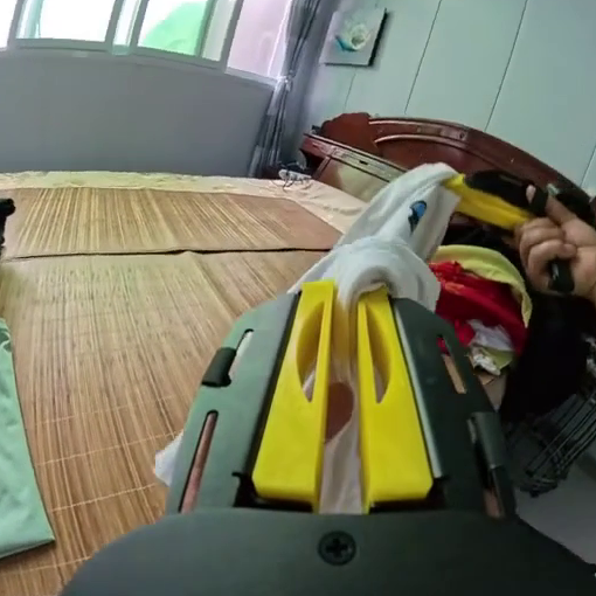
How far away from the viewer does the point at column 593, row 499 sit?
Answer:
Roughly 111 centimeters from the viewpoint.
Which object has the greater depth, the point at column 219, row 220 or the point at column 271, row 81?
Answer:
The point at column 271, row 81, it's more distant.
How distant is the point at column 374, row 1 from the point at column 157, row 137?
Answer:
I get 214 centimeters.
